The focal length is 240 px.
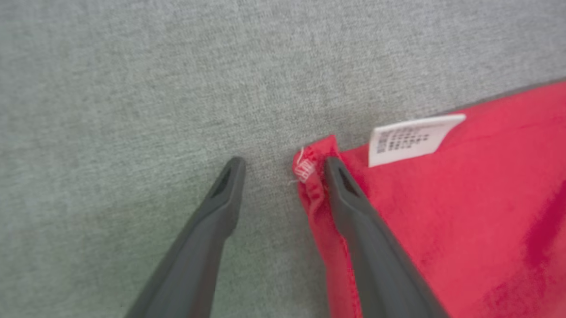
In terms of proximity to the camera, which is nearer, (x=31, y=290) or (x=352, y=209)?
(x=352, y=209)

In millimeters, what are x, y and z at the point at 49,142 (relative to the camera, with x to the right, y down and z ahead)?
(-92, -6, 93)

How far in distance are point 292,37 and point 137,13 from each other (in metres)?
0.063

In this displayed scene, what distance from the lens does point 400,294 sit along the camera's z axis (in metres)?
0.055

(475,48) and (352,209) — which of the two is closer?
(352,209)

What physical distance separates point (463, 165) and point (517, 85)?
43 mm

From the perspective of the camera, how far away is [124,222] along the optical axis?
0.317 ft

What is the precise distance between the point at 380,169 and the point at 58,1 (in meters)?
0.151

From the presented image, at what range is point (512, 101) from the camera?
10.1cm

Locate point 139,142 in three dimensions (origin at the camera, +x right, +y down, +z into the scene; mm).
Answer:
(-56, -6, 95)

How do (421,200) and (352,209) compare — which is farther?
(421,200)

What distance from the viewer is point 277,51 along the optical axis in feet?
0.308

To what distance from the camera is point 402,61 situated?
9.5 centimetres

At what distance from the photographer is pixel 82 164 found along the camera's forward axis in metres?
0.094

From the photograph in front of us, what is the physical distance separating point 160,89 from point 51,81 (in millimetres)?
44

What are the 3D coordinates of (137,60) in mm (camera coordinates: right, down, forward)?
(-57, -39, 93)

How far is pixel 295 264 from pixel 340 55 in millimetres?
88

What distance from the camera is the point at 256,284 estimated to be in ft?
0.333

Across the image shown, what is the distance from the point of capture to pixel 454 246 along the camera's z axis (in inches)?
4.17

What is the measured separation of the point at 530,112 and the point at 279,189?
12.6 cm

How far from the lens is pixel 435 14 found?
0.311 ft
